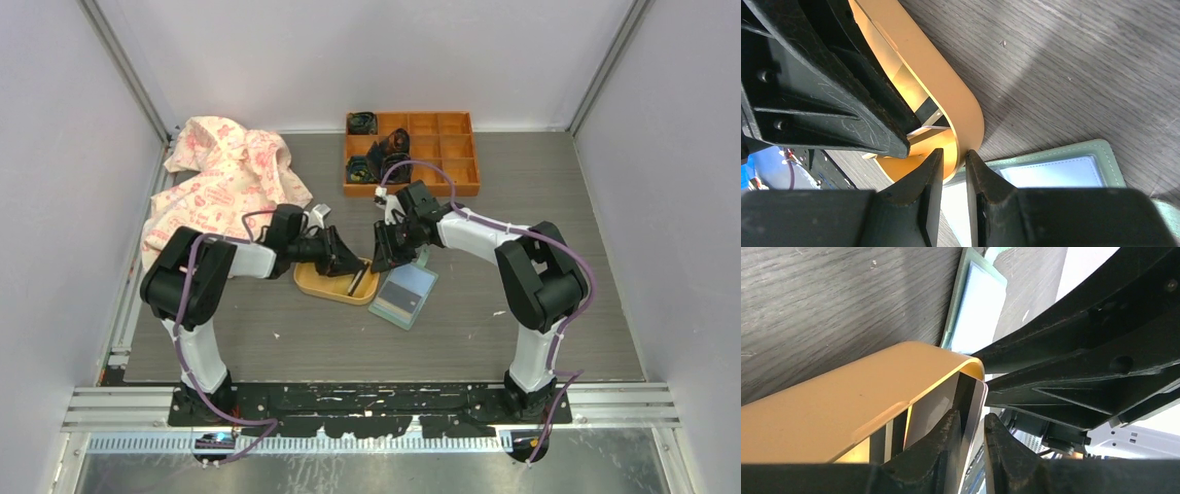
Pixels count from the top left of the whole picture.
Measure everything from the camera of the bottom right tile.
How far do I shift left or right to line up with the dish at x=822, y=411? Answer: left by 4.1 centimeters
